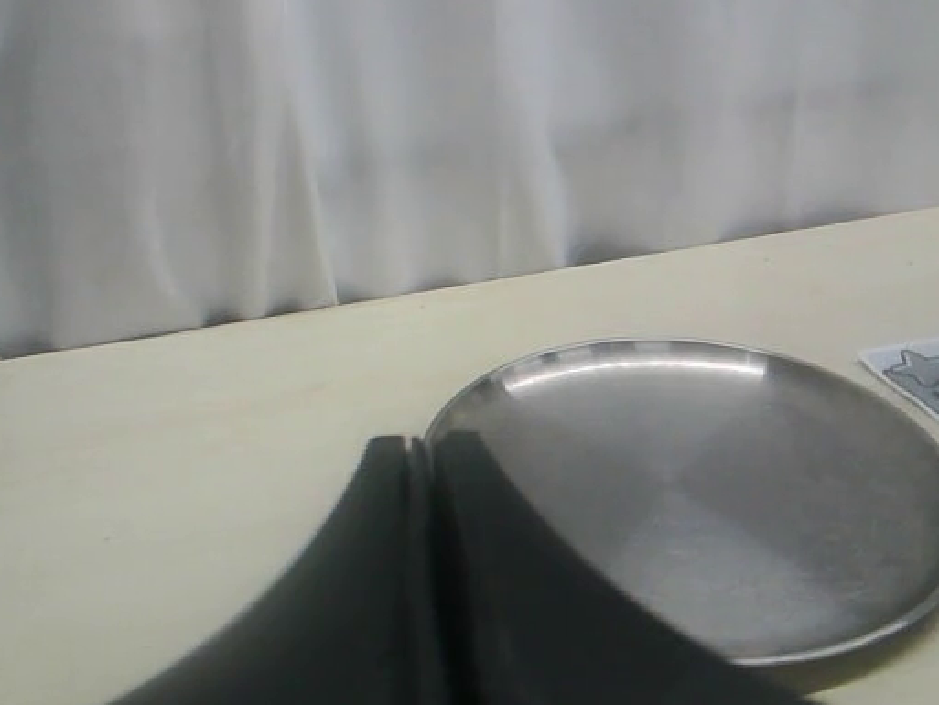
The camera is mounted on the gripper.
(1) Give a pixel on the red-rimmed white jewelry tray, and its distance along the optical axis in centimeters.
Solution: Can't see any red-rimmed white jewelry tray
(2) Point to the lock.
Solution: Lock not found
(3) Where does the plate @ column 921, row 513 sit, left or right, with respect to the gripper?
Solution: right
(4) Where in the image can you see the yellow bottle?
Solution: Not in this picture
